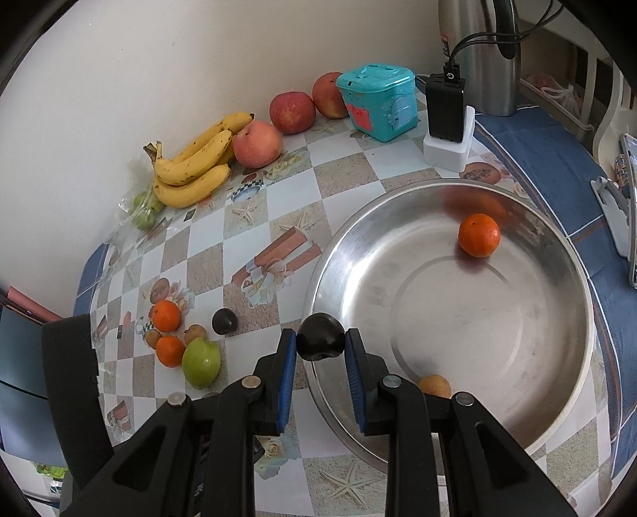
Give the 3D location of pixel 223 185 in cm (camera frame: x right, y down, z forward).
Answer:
(-15.0, -14.0, 35.2)

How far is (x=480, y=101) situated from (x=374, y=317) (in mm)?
351

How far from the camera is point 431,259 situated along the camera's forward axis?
7.52 inches

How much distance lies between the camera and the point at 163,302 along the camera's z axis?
0.25 meters

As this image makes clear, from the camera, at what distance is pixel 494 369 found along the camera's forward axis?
13.7 cm

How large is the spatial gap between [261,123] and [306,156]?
8.3 cm

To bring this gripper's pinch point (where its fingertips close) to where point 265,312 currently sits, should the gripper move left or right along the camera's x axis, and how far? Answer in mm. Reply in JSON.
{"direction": "left", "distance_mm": 50}

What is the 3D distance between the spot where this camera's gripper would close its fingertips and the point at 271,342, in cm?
9.6

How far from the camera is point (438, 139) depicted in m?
0.21

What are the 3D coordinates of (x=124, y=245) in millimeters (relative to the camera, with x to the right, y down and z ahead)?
(-447, -65, 433)

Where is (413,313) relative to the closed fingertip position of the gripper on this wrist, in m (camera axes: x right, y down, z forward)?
(0.074, -0.005, 0.051)

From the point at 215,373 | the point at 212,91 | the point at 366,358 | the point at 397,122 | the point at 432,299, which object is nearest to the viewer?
the point at 366,358

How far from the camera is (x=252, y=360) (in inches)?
8.32

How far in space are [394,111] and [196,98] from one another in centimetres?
34.6

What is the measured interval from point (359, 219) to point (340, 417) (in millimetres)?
149

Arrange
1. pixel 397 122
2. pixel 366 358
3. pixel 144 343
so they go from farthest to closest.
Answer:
1. pixel 144 343
2. pixel 397 122
3. pixel 366 358

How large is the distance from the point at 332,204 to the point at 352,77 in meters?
0.16

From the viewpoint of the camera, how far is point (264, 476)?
15.7 centimetres

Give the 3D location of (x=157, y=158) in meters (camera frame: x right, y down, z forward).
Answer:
(-0.283, -0.206, 0.330)

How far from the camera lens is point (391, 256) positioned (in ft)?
0.67

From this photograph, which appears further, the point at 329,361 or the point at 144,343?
the point at 144,343

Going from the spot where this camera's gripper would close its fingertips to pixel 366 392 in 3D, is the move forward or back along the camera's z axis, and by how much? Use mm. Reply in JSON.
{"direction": "back", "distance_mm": 55}

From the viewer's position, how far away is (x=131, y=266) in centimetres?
36.1

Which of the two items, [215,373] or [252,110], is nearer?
[215,373]

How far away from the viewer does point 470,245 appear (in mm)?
164

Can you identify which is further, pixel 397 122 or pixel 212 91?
pixel 212 91

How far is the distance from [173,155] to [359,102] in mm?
389
